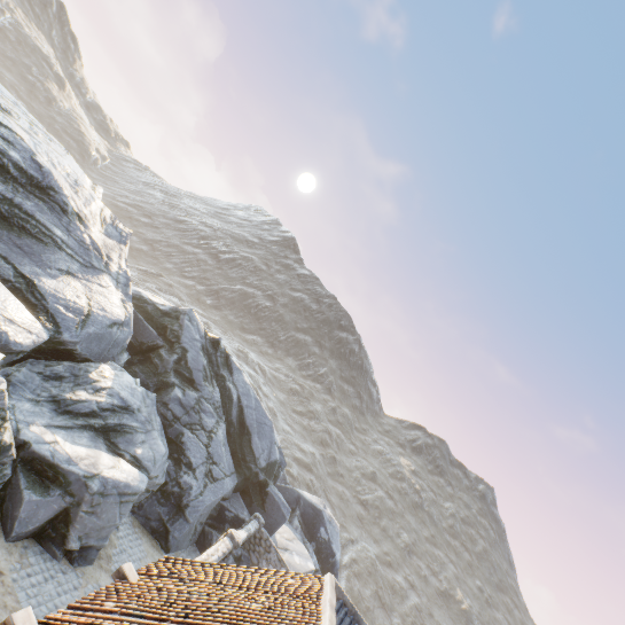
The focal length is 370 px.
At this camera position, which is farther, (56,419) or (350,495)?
(350,495)

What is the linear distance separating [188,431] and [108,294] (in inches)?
312

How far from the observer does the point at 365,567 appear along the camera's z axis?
48.3m

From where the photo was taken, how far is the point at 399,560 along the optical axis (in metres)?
59.9

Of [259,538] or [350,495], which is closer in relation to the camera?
[259,538]

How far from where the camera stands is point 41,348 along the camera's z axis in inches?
492

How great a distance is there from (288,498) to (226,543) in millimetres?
16364

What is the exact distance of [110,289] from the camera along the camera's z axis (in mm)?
16500

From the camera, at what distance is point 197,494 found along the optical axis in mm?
17562

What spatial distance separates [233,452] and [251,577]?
47.4 feet

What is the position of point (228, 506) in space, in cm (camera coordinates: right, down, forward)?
(-472, 1074, 2095)

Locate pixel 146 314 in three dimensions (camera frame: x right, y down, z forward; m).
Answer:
(-10.75, 0.11, 23.35)

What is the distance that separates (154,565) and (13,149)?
15.4m

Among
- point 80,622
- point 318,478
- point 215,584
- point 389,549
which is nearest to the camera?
point 80,622

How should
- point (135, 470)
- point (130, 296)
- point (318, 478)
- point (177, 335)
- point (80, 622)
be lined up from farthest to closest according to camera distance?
point (318, 478) > point (177, 335) > point (130, 296) > point (135, 470) > point (80, 622)

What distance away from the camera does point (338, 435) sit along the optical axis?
261ft

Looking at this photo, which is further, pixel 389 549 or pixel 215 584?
pixel 389 549

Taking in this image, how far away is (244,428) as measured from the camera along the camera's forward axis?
77.7ft

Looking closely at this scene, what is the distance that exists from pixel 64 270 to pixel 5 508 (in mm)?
8309

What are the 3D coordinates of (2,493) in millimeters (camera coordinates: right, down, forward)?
(-8668, 5036, 10296)

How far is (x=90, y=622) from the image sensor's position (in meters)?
5.68

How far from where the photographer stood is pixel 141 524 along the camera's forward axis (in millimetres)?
16296

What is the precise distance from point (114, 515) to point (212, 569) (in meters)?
5.14
